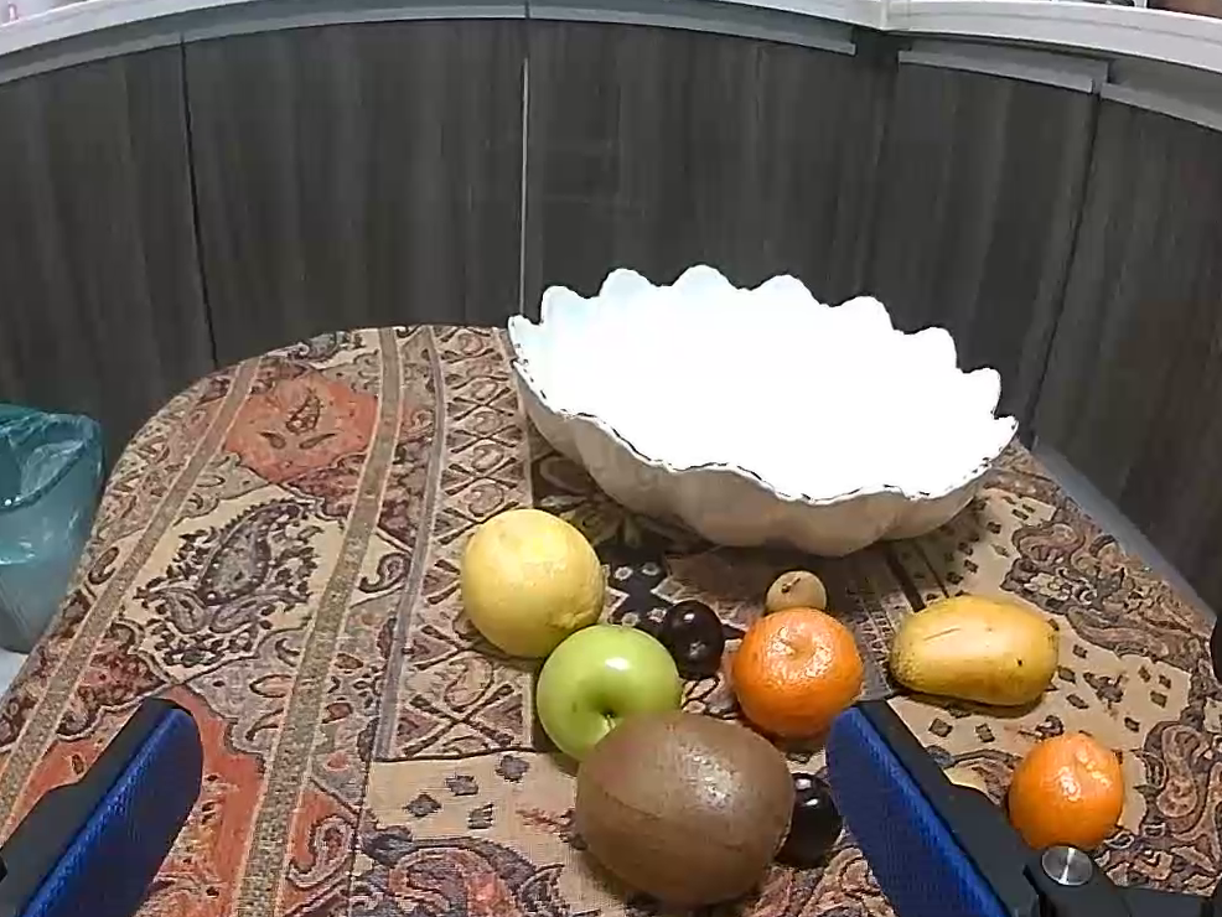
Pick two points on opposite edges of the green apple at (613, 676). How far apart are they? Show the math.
Physical size ≈ 4.7 cm
Edge pixels: (538, 715), (666, 649)
Size in the image = √((666 - 538)² + (715 - 649)²) = 144 px
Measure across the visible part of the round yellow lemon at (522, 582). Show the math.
Physical size ≈ 5.1 cm
Edge pixels: (470, 618), (586, 540)
Size in the image = √((586 - 470)² + (618 - 540)²) = 140 px
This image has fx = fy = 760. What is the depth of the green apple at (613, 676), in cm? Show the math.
Depth = focal length · physical size / size in the image = 760 · 4.7 / 144 = 24.8 cm
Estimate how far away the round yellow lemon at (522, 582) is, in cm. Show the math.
Depth = focal length · physical size / size in the image = 760 · 5.1 / 140 = 27.7 cm
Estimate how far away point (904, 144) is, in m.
0.742
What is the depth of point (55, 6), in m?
1.081
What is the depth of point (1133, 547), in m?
0.445
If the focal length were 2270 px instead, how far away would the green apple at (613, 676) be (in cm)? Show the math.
Depth = focal length · physical size / size in the image = 2270 · 4.7 / 144 = 74.1 cm
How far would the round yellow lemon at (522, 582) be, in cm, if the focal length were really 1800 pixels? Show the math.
Depth = focal length · physical size / size in the image = 1800 · 5.1 / 140 = 65.6 cm
